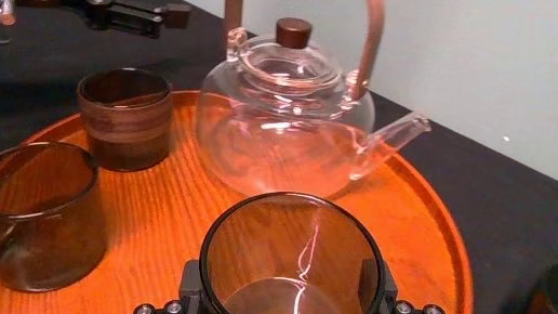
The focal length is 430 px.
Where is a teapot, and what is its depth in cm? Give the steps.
Position in the image: (286, 120)
Endpoints: (199, 96), (380, 34)
Span in the image = sqrt((380 - 199)^2 + (96 - 34)^2) = 191 px
Physical span: about 14.1 cm
Depth = focal length * physical span / span in the image = 430 * 14.1 / 191 = 31.7 cm
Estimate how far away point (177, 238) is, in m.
0.284
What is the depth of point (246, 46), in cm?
32.8
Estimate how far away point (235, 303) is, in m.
0.189
